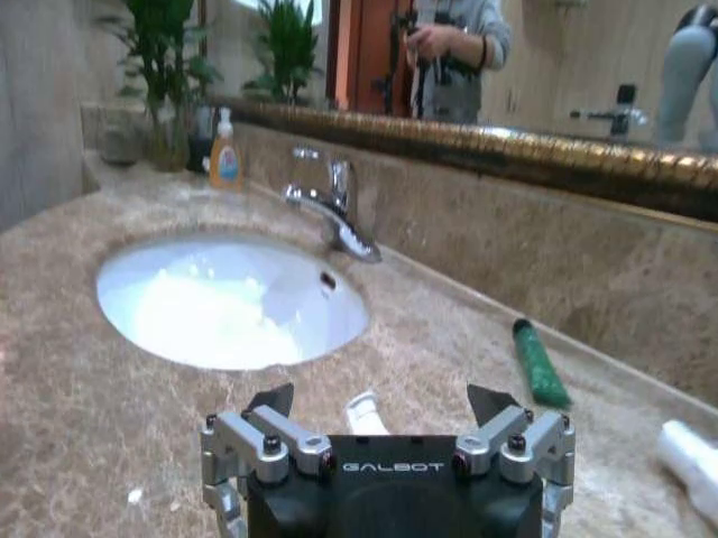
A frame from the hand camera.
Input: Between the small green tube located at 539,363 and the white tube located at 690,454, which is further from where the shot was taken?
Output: the small green tube
